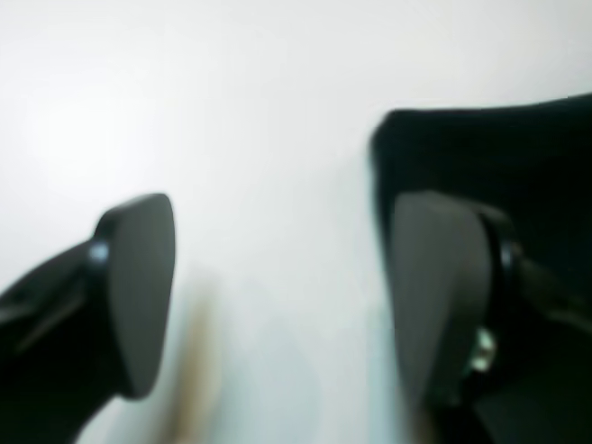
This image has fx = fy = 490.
From the look of it, the point at (539,136) is 0.13 m from the camera.
The depth at the point at (329,134) is 0.14 m.
The estimated depth of the point at (103,28) from the camera is 0.14 m.
The distance between the lens and the point at (290,162) is 0.14 m.
Ranking the point at (541,90) and the point at (128,222) by depth, the farther comes out as the point at (541,90).
